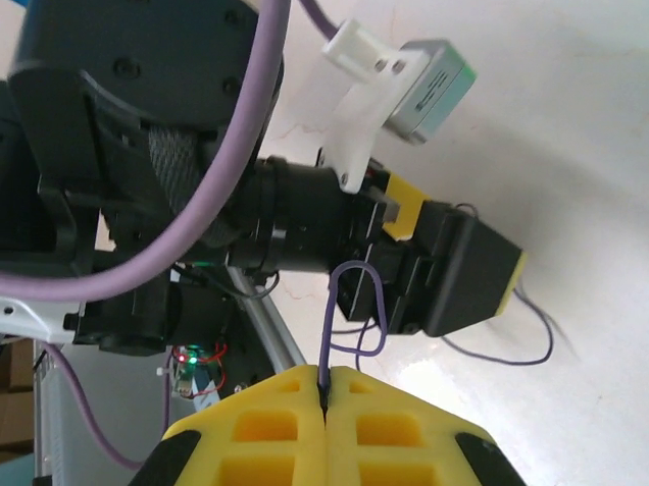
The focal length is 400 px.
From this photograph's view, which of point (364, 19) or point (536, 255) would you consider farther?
point (364, 19)

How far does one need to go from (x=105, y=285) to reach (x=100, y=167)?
4.4 centimetres

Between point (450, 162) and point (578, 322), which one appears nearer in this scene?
point (578, 322)

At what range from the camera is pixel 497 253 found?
17.5 cm

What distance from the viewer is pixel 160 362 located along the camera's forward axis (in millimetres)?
490

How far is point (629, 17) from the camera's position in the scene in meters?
0.24

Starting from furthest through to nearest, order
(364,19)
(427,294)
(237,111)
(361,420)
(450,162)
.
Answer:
(364,19), (450,162), (427,294), (237,111), (361,420)

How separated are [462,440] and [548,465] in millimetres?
199

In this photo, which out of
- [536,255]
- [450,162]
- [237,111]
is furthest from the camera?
[450,162]

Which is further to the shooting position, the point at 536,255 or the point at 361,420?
the point at 536,255

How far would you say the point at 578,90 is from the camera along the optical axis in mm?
247

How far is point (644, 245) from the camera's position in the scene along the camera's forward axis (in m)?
0.21

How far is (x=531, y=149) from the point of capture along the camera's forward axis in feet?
0.84

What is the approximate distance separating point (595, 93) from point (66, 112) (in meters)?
0.27

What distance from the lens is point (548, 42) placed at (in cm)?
26.7

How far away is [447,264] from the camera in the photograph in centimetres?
17.2

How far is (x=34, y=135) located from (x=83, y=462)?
62.9 centimetres

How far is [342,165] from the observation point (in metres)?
0.18

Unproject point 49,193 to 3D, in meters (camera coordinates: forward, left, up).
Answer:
(0.129, 0.090, 0.016)

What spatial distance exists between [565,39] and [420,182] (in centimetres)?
12.9

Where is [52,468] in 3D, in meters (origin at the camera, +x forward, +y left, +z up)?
(0.632, 0.435, -0.361)

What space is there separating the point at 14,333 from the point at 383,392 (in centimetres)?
32.5

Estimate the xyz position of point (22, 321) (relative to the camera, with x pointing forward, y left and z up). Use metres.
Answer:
(0.284, 0.217, -0.057)
